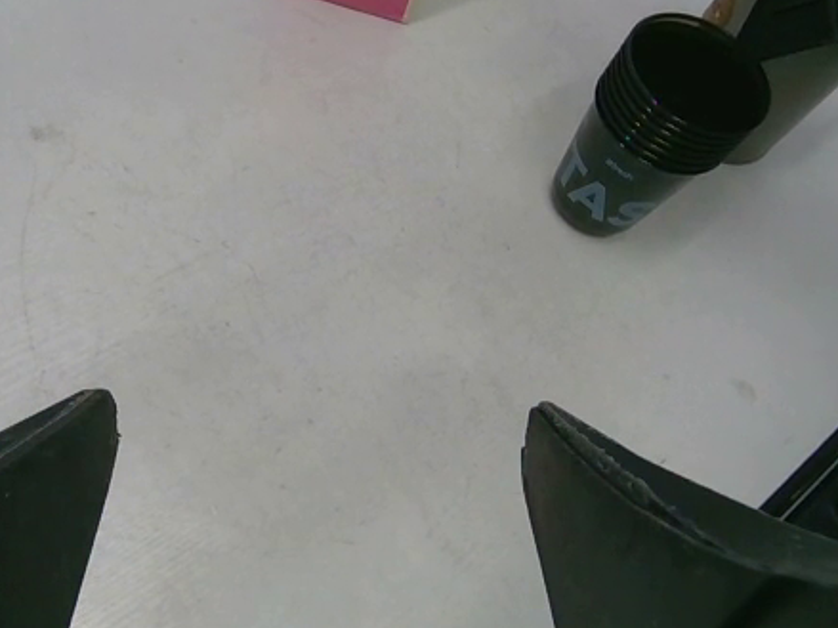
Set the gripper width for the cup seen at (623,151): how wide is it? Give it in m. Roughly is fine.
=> I'd estimate 0.08 m.
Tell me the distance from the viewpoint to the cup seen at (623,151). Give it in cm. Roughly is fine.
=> I'd estimate 43 cm.
